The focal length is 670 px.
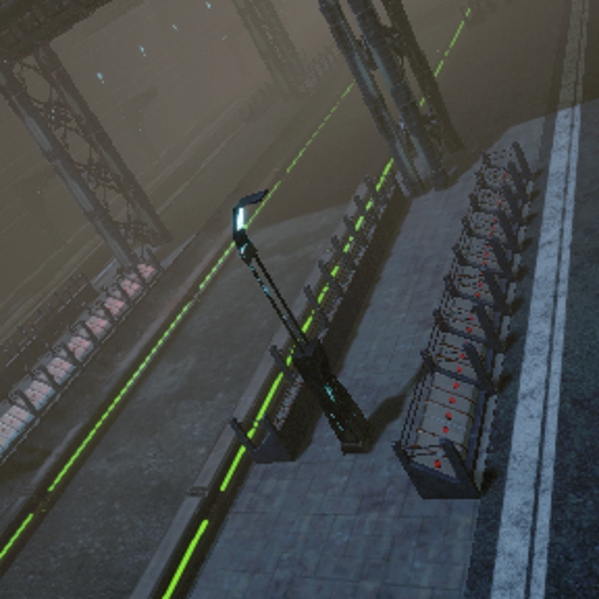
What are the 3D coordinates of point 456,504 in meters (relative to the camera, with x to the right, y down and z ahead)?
(2.49, 3.30, 11.49)

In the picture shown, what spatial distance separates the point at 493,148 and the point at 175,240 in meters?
14.9

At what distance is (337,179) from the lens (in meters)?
30.0

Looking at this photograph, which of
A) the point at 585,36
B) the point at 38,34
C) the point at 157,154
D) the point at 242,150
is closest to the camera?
the point at 38,34

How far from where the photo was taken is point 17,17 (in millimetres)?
22451

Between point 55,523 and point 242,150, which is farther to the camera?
point 242,150

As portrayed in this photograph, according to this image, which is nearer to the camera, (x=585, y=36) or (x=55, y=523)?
(x=55, y=523)

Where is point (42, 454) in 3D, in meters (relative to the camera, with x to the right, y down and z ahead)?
(-8.29, 4.92, 20.89)

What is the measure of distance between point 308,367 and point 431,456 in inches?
102

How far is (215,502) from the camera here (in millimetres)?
15725

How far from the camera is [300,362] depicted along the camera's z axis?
12474 millimetres

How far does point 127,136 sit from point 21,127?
9145mm

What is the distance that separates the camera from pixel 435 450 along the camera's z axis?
1184cm

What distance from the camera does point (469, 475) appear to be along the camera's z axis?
36.7 feet

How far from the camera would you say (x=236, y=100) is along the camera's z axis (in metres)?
53.9

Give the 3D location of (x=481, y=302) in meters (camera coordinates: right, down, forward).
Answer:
(3.80, 0.01, 14.79)

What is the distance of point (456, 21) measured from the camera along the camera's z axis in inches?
1596

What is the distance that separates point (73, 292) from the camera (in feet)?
103

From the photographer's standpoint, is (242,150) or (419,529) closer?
(419,529)

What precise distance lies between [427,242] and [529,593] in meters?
10.9

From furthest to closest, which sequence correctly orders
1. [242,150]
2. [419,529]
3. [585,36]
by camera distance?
[242,150] → [585,36] → [419,529]

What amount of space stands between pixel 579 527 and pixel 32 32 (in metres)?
22.4

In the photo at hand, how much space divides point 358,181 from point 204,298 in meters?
8.36
